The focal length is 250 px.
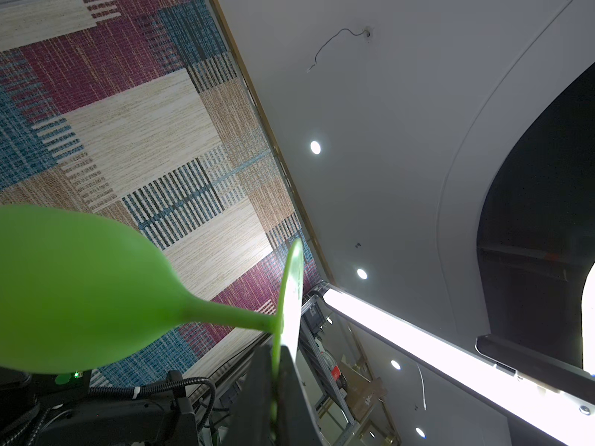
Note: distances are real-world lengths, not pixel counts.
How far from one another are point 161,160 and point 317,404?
3.848 m

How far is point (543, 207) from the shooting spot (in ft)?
5.425

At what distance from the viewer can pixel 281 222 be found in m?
0.846

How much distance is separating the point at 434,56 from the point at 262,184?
1.184 metres

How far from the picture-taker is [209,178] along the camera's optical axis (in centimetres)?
68.9

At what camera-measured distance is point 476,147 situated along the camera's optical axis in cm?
144.4

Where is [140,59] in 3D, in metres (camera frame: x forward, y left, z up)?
(0.561, 0.387, 0.374)

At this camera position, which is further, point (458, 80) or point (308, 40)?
point (308, 40)

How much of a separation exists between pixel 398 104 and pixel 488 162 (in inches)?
22.63

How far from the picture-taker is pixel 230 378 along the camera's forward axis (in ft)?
2.575

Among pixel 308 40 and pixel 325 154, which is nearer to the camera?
pixel 308 40

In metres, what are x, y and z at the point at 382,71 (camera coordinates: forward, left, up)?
(1.548, -0.501, 0.860)

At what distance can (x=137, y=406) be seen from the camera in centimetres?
34.2

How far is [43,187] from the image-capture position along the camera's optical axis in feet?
1.594

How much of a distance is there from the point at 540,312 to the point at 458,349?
2.109 meters

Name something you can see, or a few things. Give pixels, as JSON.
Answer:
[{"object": "green wine glass", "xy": [44, 285]}]

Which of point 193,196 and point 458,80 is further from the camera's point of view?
point 458,80

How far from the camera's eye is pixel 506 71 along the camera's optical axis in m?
1.188
